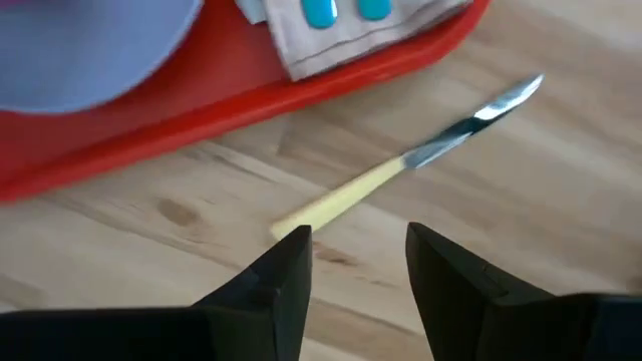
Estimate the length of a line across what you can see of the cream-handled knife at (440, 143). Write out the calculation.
Physical size ≈ 21.7 cm
Edge pixels: (276, 237), (537, 88)
Apparent size = √((537 − 276)² + (237 − 88)²) = 301 px
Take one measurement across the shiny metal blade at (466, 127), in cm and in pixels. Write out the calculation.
Physical size ≈ 10.8 cm
Edge pixels: (405, 165), (542, 81)
Apparent size = √((542 − 405)² + (165 − 81)²) = 161 px
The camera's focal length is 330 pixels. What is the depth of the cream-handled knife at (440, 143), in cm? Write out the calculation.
Depth = focal length × physical size ÷ apparent size = 330 × 21.7 ÷ 301 = 23.8 cm
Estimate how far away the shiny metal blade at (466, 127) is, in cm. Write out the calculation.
Depth = focal length × physical size ÷ apparent size = 330 × 10.8 ÷ 161 = 22.1 cm
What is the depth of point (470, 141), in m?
0.233
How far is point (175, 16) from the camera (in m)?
0.206
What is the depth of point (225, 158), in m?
0.241
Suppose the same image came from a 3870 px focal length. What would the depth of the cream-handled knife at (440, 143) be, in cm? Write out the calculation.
Depth = focal length × physical size ÷ apparent size = 3870 × 21.7 ÷ 301 = 279.0 cm
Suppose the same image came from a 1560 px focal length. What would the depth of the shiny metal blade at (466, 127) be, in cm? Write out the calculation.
Depth = focal length × physical size ÷ apparent size = 1560 × 10.8 ÷ 161 = 104.6 cm
